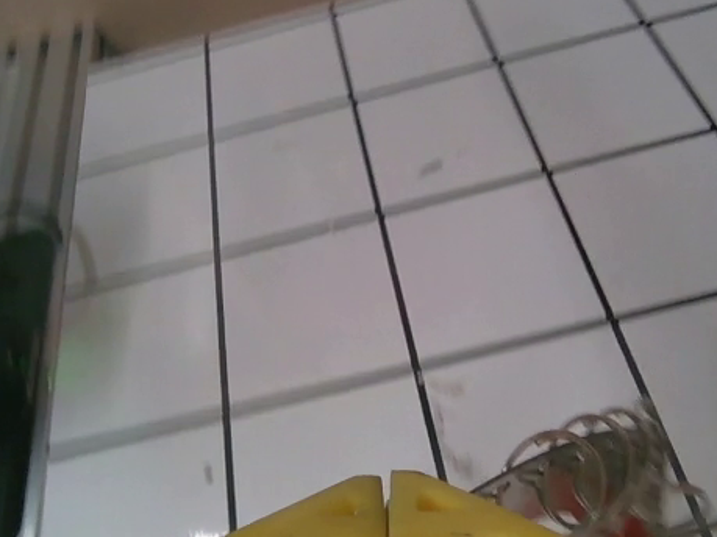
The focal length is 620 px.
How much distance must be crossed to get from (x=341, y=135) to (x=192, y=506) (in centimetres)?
23.9

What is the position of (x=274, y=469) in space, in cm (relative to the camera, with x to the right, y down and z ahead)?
(-4.0, 9.6, 29.5)

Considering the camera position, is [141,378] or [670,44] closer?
[141,378]

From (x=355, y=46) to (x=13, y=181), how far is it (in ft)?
0.855

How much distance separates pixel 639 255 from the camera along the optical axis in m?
0.317

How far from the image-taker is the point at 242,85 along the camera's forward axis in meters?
0.450

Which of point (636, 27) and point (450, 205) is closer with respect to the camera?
point (450, 205)

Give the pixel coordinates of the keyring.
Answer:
[588,450]

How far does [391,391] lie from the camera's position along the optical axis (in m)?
0.305

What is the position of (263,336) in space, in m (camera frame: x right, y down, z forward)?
(-0.051, 0.037, 0.335)

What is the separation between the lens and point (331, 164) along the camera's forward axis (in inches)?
15.42

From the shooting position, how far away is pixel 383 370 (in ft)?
1.021

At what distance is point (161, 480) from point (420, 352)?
0.143m

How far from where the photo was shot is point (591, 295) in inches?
12.22

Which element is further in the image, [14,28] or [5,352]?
[14,28]

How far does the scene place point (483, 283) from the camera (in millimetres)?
326

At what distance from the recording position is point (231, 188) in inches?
15.64

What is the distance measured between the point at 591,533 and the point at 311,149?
0.273 metres
